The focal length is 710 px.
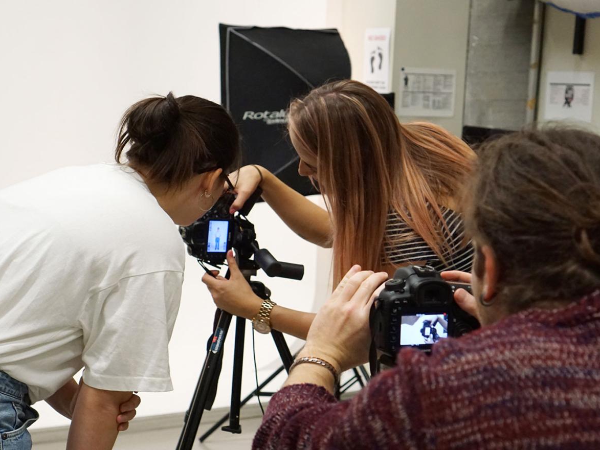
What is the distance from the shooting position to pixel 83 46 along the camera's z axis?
2.58m

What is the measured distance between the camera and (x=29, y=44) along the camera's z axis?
98.4 inches

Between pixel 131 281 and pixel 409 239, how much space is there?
1.93ft

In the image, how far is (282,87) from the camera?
232 centimetres

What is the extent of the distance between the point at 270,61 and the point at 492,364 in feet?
5.85

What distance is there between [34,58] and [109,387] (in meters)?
1.70

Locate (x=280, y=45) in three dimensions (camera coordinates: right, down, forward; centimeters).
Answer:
(-6, -58, 232)

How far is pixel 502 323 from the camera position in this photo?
71 centimetres

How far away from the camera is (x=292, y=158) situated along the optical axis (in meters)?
2.36

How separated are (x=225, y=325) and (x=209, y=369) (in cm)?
12

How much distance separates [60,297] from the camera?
1149mm

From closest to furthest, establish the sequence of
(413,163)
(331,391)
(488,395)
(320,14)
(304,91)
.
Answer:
(488,395) < (331,391) < (413,163) < (304,91) < (320,14)

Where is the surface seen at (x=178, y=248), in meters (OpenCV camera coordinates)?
(-0.21, 0.04, 1.23)

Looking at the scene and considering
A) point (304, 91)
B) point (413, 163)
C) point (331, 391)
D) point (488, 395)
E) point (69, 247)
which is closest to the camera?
point (488, 395)

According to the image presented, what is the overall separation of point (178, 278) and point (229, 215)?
0.53m

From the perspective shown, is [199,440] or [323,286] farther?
[323,286]

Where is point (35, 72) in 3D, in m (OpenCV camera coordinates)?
(-0.94, -0.54, 2.52)

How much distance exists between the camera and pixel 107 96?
8.70ft

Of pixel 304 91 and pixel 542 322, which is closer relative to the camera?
pixel 542 322

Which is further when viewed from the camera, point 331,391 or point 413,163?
point 413,163

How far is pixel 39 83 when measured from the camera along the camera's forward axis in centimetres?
254

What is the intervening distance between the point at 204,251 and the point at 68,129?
117 centimetres

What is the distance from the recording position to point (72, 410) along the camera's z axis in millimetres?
1394
